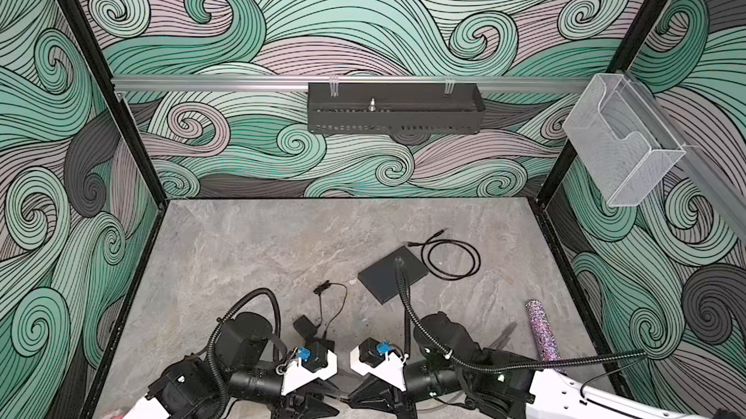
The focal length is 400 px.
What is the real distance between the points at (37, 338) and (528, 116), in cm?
124.5
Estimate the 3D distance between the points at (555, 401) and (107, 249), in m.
0.994
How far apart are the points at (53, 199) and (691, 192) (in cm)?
126.0
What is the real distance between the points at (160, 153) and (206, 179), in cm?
14.6
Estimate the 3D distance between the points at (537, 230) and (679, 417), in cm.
80.1
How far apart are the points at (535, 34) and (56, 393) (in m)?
1.285
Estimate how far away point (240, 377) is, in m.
0.583
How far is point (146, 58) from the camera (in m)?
0.951
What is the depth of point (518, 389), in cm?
52.2
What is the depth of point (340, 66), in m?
0.978
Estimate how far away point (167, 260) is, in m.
1.097
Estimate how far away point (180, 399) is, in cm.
50.8
